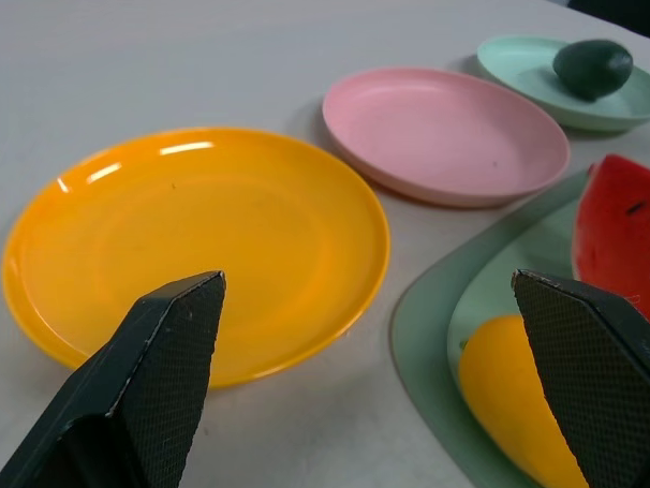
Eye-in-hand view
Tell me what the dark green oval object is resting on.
The dark green oval object is resting on a light green plate.
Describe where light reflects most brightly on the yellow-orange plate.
Near its upper-left rim.
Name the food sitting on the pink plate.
None; the pink plate is empty.
Tell me how far into the scene pixel <254, 372> sits, measured from the camera.
18.0cm or so.
